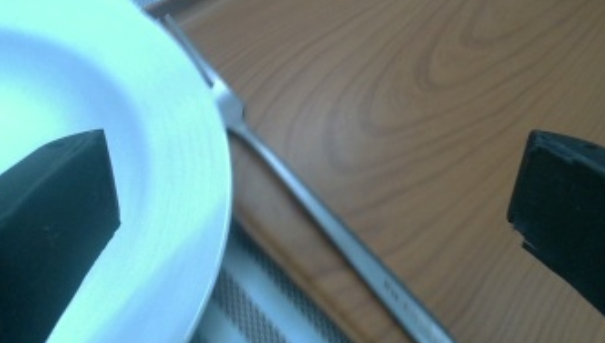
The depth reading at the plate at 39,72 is 17 centimetres.
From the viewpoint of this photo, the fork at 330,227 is 17 centimetres away.
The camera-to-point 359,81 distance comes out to 21 centimetres.
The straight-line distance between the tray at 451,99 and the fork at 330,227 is 10 centimetres.
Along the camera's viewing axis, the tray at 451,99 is 21 centimetres out.
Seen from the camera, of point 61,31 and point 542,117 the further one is point 542,117.
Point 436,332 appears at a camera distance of 16 centimetres.
